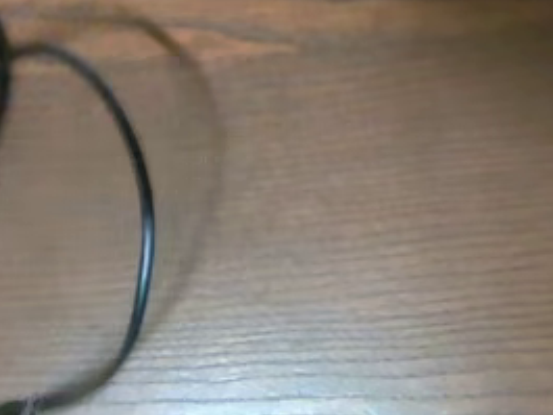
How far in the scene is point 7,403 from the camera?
313 mm

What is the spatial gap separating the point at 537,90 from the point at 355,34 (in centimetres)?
8.3

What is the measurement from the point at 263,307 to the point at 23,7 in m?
0.170

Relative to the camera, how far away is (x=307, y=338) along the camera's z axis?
0.296 metres

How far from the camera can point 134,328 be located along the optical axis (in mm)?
307

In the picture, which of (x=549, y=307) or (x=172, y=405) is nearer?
(x=549, y=307)

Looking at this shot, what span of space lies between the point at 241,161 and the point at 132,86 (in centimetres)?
5.8

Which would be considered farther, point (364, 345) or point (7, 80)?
point (7, 80)

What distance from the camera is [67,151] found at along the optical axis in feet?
1.029

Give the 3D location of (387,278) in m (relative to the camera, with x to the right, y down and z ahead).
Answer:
(0.049, 0.031, 0.292)

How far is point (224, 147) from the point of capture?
304mm

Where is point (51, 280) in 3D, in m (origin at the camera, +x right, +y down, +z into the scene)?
(-0.097, 0.032, 0.313)

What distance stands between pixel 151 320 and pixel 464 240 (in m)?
0.141

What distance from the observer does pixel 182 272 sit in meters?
0.305

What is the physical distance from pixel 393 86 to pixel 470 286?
94 mm

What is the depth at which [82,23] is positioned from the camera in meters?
0.315

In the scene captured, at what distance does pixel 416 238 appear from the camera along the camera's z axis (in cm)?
29.1

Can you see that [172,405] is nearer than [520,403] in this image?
No

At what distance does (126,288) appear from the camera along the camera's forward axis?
308mm

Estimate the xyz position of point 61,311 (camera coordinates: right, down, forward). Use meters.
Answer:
(-0.093, 0.046, 0.312)

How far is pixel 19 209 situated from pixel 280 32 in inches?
5.46
